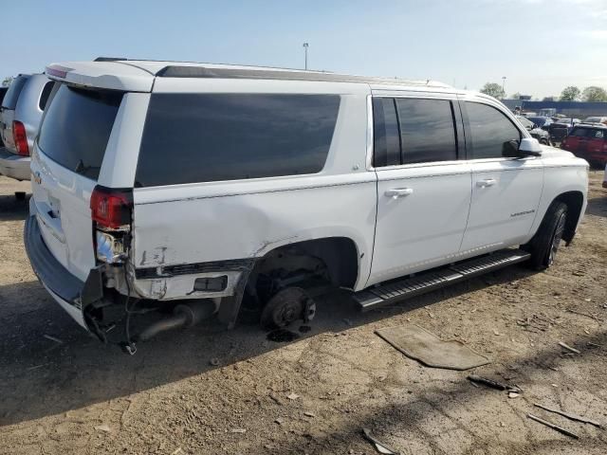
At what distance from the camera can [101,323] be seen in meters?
2.95

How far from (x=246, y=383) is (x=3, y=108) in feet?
21.5

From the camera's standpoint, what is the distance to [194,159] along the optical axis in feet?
9.47

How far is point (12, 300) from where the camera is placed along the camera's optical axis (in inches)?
168

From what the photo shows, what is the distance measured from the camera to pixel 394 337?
155 inches

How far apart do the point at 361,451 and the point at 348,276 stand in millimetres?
1477

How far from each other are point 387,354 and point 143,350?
184 cm

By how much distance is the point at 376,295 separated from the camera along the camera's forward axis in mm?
4055

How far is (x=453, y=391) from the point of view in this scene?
327 centimetres

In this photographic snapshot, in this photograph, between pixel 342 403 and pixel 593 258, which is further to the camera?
pixel 593 258

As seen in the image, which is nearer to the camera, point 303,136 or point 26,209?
point 303,136

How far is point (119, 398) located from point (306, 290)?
162cm

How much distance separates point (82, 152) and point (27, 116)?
15.9 ft

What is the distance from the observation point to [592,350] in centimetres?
394

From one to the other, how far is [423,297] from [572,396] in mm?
1697

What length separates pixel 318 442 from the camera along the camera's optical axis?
2.71 m

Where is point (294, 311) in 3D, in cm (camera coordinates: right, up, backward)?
(-7, -66, -382)

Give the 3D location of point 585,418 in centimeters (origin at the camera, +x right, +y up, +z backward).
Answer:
(178, -121, -305)

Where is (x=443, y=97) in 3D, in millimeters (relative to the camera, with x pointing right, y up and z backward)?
(1233, 1150, -4258)

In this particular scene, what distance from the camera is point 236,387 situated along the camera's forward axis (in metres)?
3.19

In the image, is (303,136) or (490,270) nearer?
(303,136)

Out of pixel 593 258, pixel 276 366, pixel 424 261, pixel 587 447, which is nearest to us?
pixel 587 447

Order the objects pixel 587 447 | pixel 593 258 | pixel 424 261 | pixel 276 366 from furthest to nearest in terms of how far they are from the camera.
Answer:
pixel 593 258 → pixel 424 261 → pixel 276 366 → pixel 587 447
